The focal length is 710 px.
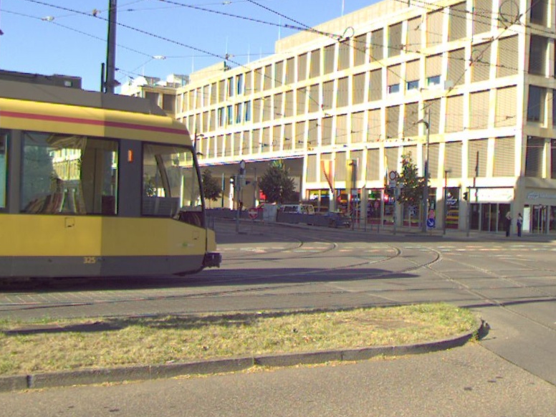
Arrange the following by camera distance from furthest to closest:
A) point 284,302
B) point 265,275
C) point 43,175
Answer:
1. point 265,275
2. point 43,175
3. point 284,302

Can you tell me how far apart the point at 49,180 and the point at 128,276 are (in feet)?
8.50

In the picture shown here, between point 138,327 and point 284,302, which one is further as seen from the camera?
point 284,302

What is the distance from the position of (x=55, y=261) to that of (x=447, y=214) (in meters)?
51.3

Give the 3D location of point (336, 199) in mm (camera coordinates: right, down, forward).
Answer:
(6060, -903, 73656)

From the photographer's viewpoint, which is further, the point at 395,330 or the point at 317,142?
the point at 317,142

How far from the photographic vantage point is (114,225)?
39.3 feet

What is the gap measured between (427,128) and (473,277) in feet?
155

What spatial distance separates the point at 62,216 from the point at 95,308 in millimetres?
2635

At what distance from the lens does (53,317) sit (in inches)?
308

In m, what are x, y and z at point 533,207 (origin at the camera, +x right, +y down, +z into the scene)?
(19.81, -0.06, 54.68)

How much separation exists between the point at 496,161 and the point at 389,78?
1577 centimetres

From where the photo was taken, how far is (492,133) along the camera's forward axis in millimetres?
55319

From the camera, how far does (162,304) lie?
389 inches

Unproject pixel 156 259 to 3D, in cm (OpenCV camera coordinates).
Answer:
(-215, 87, 1245)

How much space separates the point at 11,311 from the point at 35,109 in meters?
3.70

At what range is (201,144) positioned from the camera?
1309 centimetres

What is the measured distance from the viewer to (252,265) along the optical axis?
16.3 m

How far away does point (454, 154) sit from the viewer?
58.8 metres

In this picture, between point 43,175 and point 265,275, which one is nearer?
point 43,175

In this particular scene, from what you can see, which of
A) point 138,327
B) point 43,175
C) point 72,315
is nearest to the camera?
point 138,327

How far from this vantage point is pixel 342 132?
237ft

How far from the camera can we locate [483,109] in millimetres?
56052
